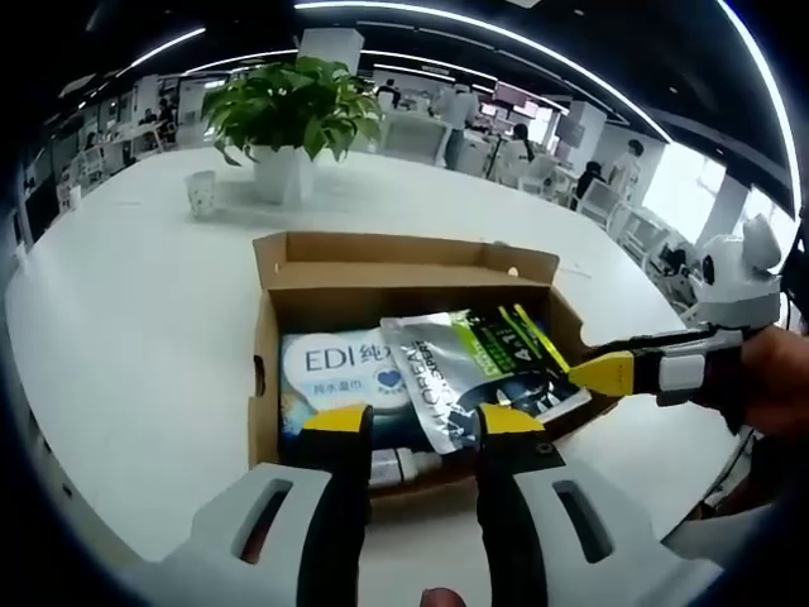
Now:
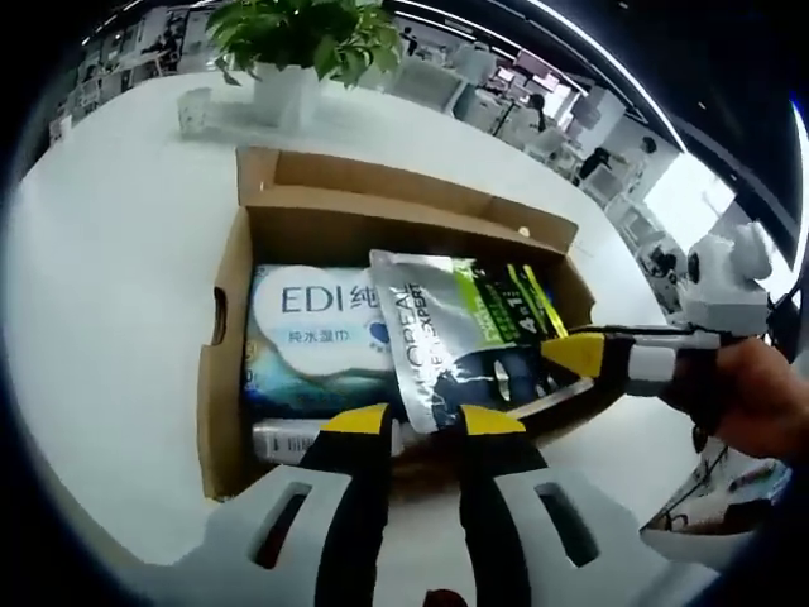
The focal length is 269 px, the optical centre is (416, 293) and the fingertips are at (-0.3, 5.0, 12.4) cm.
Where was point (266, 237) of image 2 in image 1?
[287, 312]
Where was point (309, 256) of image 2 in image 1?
[324, 324]
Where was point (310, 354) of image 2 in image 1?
[332, 401]
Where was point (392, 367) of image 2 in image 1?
[407, 406]
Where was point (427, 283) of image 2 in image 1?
[431, 338]
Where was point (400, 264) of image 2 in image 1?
[406, 327]
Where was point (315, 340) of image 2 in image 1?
[335, 390]
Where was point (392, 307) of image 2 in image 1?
[405, 362]
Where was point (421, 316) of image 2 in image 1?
[429, 365]
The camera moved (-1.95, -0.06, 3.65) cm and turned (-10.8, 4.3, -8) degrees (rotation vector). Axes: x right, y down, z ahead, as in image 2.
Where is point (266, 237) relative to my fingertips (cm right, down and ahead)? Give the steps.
Same point in image 1: (287, 312)
Lens distortion: too large to triangulate
Estimated depth ≈ 15.2 cm
Right of the camera ≈ -9.7 cm
Down from the camera ≈ -3.7 cm
Offset = (right, down, depth) - fingertips = (-9.7, -3.7, 15.2) - (-0.3, 5.0, 12.4) = (-9.4, -8.7, 2.8) cm
Between the fingers? no
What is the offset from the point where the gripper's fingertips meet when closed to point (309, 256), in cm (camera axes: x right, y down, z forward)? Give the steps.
Same point in image 1: (324, 324)
Lens distortion: small
Without the rotation = (324, 324) rotated by (10.8, -4.3, 8) degrees = (301, 258)
Shift in x = 301 - 309 = -8 px, too small to triangulate
Estimated depth ≈ 17.2 cm
Right of the camera ≈ -7.3 cm
Down from the camera ≈ -2.6 cm
Offset = (right, down, depth) - fingertips = (-7.3, -2.6, 17.2) - (-0.3, 5.0, 12.4) = (-7.0, -7.6, 4.8) cm
Between the fingers? no
